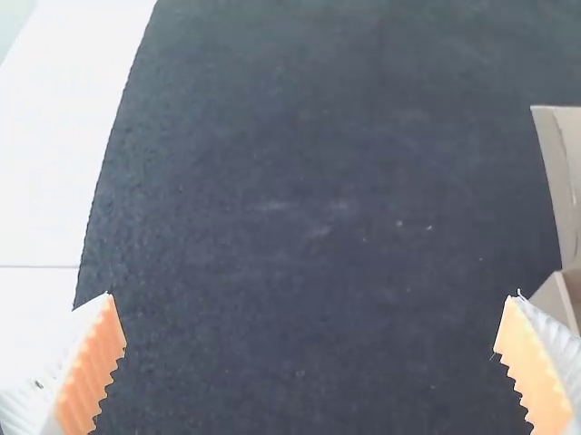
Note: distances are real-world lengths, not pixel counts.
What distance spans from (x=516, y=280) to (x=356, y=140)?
0.206 m

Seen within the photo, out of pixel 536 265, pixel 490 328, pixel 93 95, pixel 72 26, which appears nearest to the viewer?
pixel 490 328

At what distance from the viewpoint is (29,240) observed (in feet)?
1.433

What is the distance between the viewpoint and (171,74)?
537 mm

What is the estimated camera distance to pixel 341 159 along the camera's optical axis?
473 millimetres

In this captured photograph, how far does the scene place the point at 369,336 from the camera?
384 mm

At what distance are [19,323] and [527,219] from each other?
0.499 meters

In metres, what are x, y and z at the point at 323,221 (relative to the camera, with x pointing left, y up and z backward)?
(-0.009, 0.004, -0.437)

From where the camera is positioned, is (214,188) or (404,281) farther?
(214,188)

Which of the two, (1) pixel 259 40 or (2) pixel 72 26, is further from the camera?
(2) pixel 72 26

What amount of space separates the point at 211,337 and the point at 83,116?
31.5 centimetres

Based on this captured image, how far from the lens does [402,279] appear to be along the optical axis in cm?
40.9

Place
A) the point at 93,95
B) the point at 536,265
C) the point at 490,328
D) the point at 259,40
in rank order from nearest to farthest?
the point at 490,328
the point at 536,265
the point at 93,95
the point at 259,40

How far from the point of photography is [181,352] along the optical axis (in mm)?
373

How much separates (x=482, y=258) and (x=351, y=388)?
163 millimetres

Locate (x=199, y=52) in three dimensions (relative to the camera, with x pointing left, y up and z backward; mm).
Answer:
(137, 210, -557)

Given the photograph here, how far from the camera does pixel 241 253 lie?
42.0 centimetres

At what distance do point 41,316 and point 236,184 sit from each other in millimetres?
230

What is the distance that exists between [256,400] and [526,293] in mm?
247

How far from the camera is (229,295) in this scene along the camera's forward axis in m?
0.400

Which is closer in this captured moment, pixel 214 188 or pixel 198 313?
pixel 198 313

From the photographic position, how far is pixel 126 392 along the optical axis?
13.90 inches

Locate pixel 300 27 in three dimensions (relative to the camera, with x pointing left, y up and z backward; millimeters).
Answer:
(16, 249, -582)
